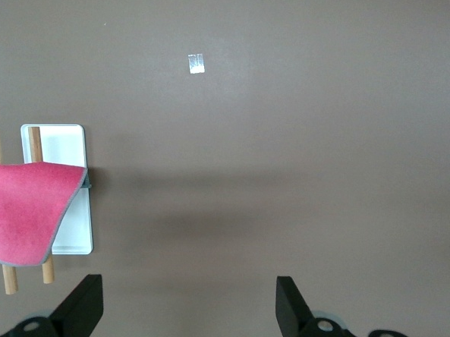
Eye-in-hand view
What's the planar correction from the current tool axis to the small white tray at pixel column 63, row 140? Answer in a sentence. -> Adjust 9.9 inches left and 3.3 inches up.
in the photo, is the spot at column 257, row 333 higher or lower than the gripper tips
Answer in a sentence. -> In the photo, the spot at column 257, row 333 appears lower than the gripper tips.
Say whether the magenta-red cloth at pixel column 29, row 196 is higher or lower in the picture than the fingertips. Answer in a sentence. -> In the picture, the magenta-red cloth at pixel column 29, row 196 appears higher than the fingertips.
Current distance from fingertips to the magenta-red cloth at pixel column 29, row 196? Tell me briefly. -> My estimate: 13.9 inches.
